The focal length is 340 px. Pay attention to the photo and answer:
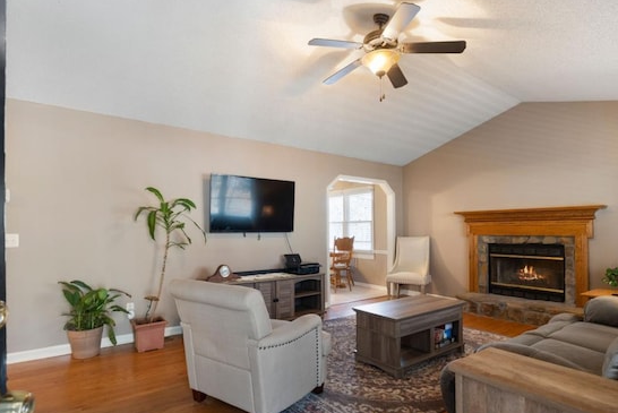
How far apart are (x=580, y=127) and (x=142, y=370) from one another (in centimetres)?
584

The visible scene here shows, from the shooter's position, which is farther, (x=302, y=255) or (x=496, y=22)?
(x=302, y=255)

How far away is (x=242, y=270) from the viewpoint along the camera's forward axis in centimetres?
444

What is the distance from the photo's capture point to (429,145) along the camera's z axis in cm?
599

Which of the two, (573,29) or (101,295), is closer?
(573,29)

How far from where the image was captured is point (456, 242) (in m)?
5.78

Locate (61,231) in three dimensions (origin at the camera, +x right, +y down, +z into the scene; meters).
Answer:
(-2.49, 0.25, 3.24)

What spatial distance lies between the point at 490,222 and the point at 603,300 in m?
2.48

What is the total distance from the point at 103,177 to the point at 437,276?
17.5 ft

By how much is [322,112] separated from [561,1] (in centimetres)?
253

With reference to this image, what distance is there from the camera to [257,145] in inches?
184

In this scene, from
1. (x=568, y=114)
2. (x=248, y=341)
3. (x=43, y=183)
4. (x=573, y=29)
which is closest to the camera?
(x=248, y=341)

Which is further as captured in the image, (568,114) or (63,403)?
(568,114)

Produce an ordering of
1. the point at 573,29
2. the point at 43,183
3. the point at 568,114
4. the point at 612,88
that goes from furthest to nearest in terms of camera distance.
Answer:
1. the point at 568,114
2. the point at 612,88
3. the point at 43,183
4. the point at 573,29

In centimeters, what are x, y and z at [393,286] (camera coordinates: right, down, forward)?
(147, 142, 595)

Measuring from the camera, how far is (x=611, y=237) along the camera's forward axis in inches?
170

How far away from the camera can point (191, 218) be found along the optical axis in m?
4.07

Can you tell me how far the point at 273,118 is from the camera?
14.0 feet

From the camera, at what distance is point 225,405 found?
2303 millimetres

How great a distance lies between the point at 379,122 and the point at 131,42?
3282 mm

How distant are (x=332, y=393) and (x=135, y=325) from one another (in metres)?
2.14

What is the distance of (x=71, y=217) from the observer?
3297mm

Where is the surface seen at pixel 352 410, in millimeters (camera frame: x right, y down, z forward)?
(293, 1389, 2255)
